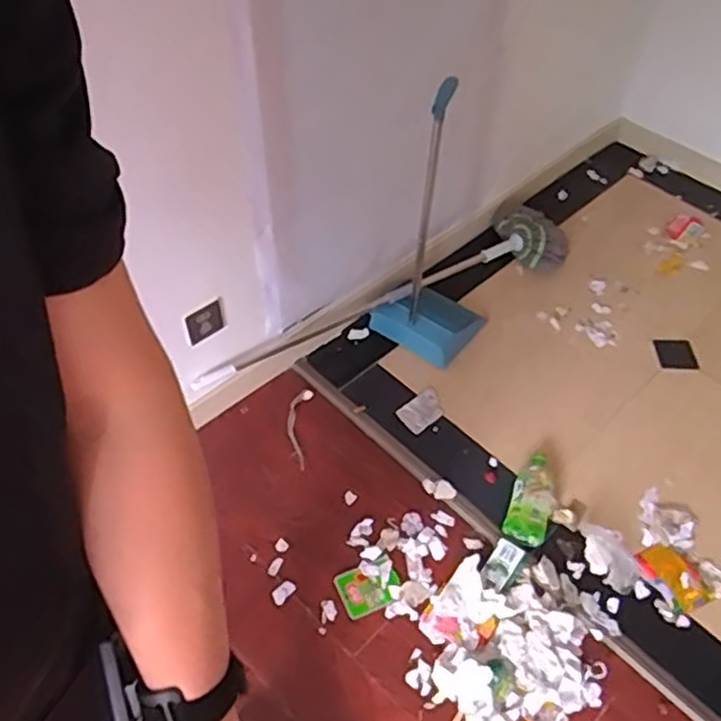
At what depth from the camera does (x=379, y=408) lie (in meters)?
1.725

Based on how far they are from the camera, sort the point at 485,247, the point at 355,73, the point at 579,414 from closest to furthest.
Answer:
1. the point at 355,73
2. the point at 579,414
3. the point at 485,247

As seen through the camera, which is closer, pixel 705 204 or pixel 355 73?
pixel 355 73

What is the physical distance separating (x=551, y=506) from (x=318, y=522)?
511 millimetres

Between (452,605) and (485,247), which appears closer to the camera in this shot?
(452,605)

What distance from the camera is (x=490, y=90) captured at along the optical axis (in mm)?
1777

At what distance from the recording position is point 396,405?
1725mm

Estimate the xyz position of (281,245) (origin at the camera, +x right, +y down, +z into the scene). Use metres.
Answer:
(-0.191, -0.279, 1.673)

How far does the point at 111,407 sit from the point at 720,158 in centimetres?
239.1

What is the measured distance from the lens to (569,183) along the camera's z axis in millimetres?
2332

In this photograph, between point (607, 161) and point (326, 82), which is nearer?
point (326, 82)

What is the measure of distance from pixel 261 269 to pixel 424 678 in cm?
90.6

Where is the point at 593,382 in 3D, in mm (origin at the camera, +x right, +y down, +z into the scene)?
(600, 56, 1774)

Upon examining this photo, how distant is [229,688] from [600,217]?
2.087m

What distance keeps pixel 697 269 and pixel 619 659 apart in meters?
1.158

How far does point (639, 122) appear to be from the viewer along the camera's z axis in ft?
7.963

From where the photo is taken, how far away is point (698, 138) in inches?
89.74

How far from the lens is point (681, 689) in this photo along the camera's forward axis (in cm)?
127.7

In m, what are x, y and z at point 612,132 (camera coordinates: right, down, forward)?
(0.910, -0.823, 2.481)

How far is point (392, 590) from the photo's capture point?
1.409 meters

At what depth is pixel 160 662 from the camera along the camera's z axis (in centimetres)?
39.3

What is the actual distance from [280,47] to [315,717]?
1381 millimetres

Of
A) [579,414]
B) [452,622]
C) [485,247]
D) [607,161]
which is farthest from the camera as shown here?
[607,161]
